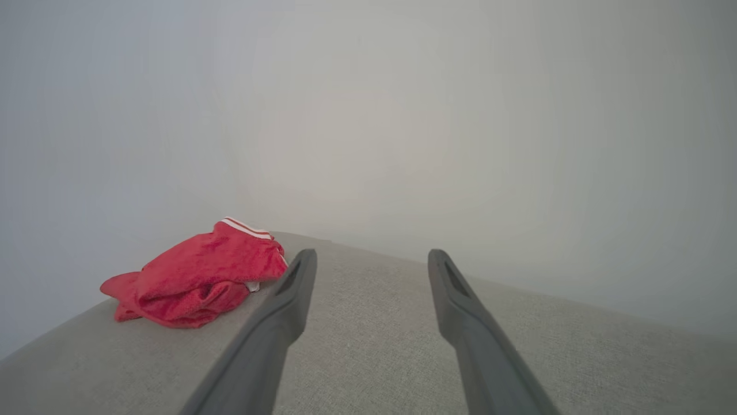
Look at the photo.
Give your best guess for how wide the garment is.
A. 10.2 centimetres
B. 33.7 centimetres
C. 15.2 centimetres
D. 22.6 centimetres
A
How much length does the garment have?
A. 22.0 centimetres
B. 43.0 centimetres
A
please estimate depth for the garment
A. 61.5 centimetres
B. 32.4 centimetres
B
